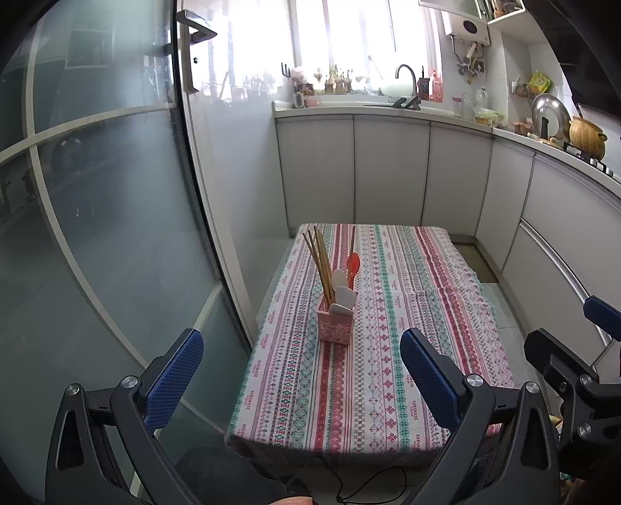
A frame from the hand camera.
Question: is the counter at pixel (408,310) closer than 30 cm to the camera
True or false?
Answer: False.

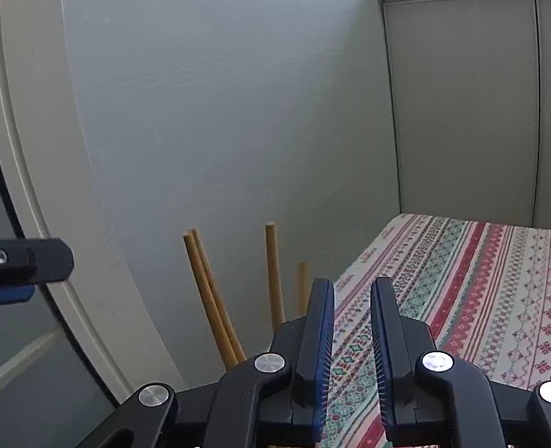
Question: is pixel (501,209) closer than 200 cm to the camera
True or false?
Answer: True.

